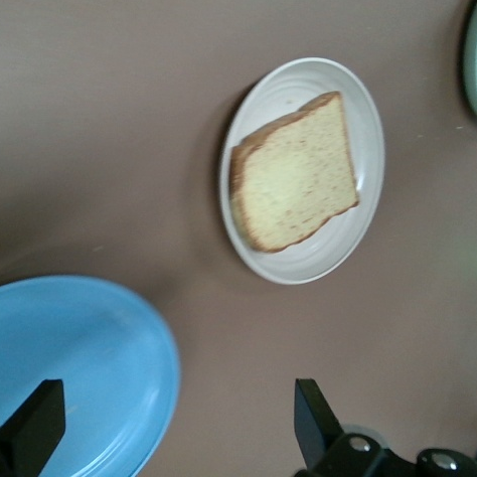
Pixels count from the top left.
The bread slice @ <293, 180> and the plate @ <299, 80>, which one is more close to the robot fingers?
That's the bread slice.

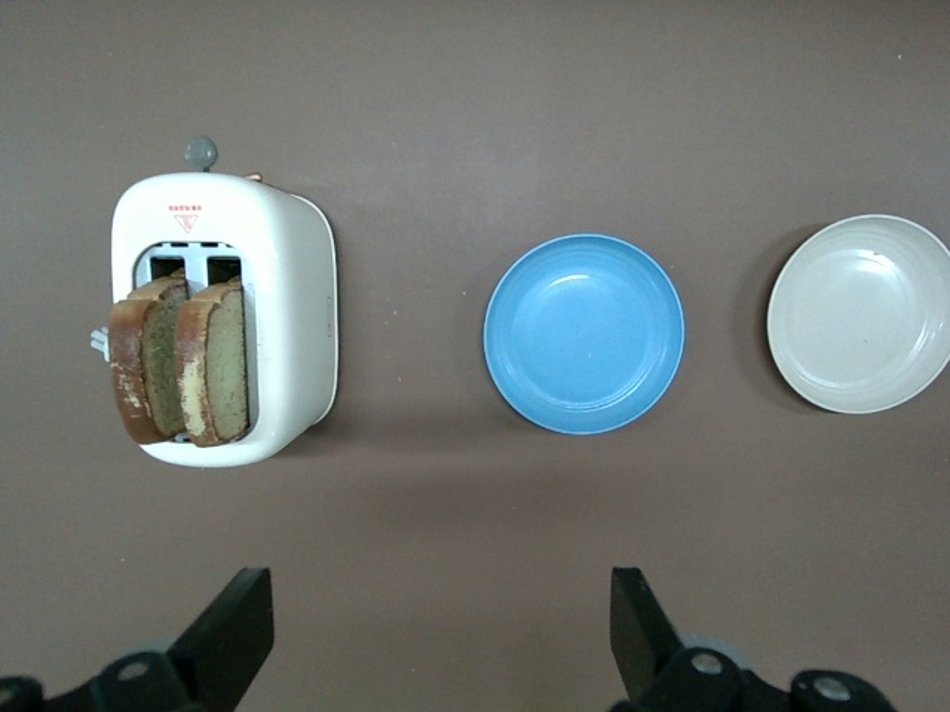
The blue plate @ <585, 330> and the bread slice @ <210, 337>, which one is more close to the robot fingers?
That's the bread slice.

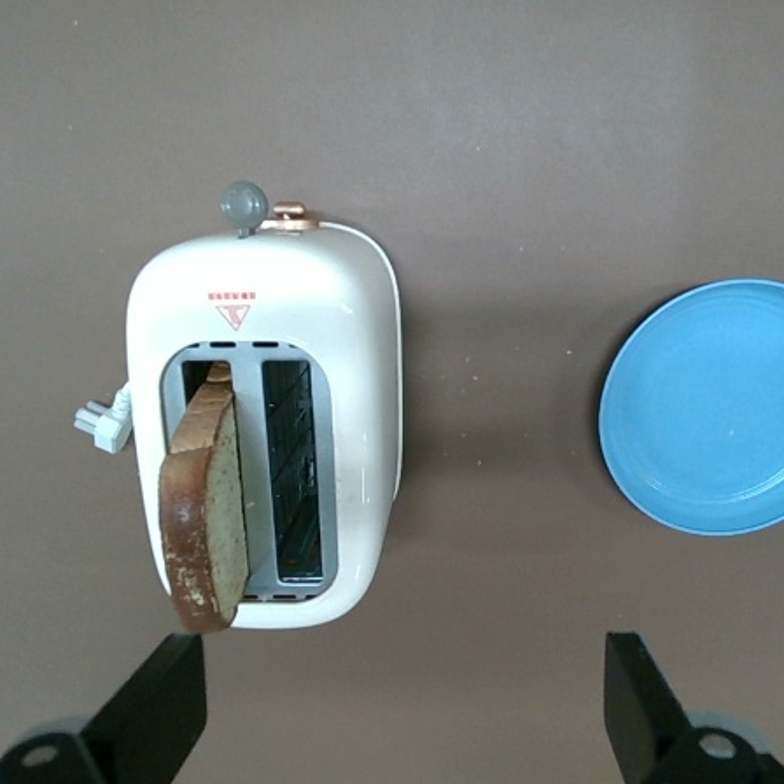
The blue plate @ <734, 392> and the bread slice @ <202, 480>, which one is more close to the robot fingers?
That's the bread slice.

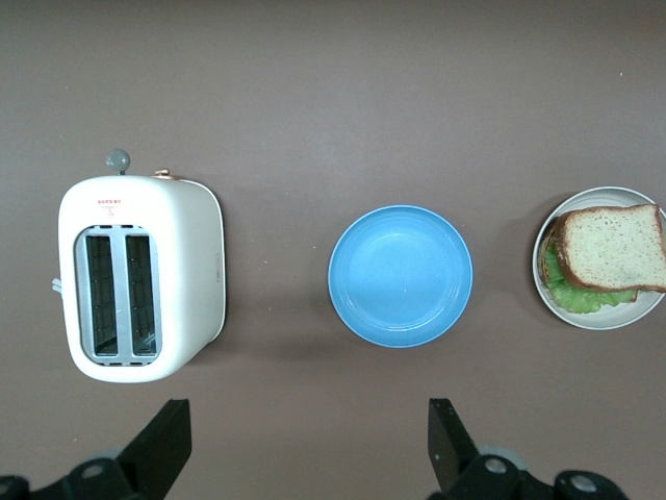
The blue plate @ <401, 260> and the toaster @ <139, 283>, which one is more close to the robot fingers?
That's the toaster.

